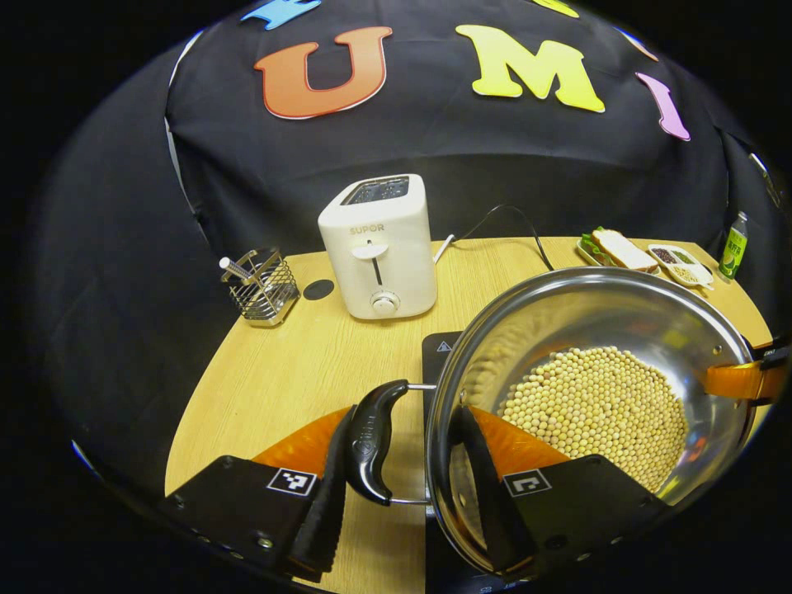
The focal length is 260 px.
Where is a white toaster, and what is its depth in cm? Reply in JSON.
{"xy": [374, 217], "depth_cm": 22.6}
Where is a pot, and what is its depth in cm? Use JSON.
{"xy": [587, 306], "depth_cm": 17.7}
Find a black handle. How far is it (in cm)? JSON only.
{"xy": [371, 419], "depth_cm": 11.4}
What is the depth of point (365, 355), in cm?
26.9
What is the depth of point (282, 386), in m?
0.237
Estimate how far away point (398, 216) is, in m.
0.229
